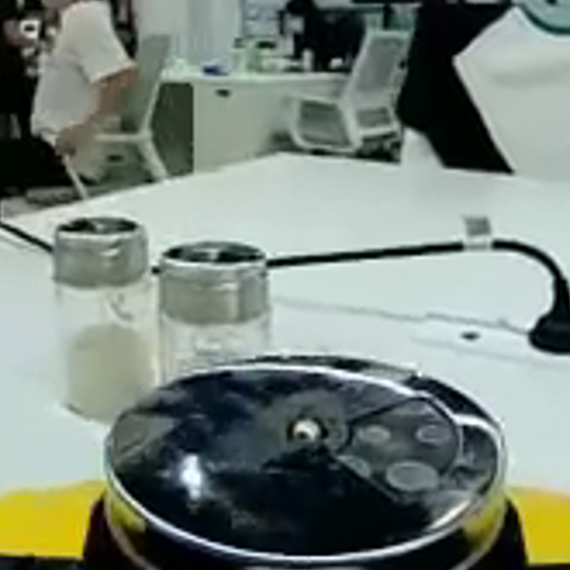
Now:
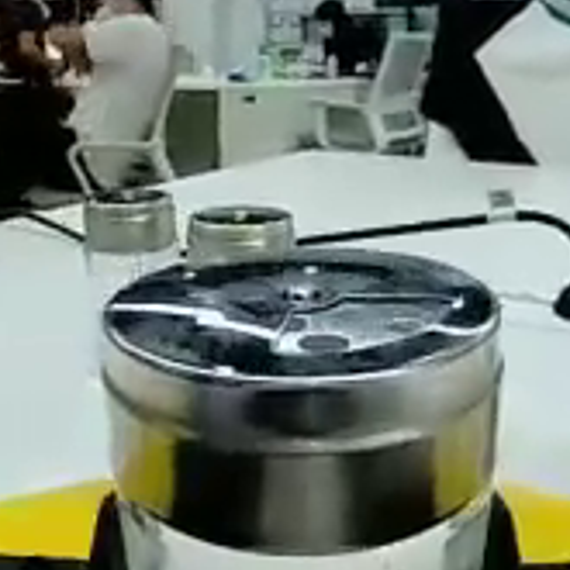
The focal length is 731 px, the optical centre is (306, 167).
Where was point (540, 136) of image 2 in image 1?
[516, 144]
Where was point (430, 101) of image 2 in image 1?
[405, 105]
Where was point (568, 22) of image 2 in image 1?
[547, 29]
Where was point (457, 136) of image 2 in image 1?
[433, 143]
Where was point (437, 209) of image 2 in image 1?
[412, 233]
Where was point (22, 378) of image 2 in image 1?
out of view
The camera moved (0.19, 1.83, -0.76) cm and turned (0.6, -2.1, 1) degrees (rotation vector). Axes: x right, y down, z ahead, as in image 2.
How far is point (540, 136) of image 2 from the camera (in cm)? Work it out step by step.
In image 1: (516, 144)
Lens distortion: too large to triangulate
Depth ≈ 104.7 cm
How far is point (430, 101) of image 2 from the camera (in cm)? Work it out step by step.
In image 1: (405, 105)
Lens distortion: small
With the camera's turn undone = (405, 105) rotated by (-0.6, 2.1, -1) degrees = (431, 110)
Parallax in y = 110 − 101 = 9 px, too small to triangulate
Depth ≈ 110.3 cm
